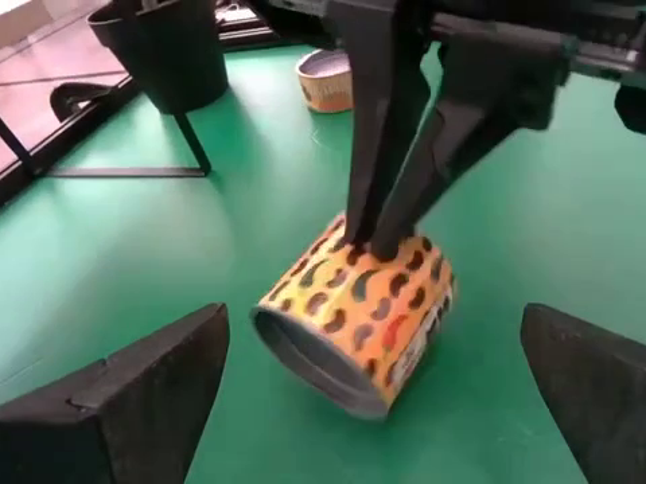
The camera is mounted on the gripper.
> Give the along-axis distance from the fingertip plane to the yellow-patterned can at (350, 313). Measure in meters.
0.03
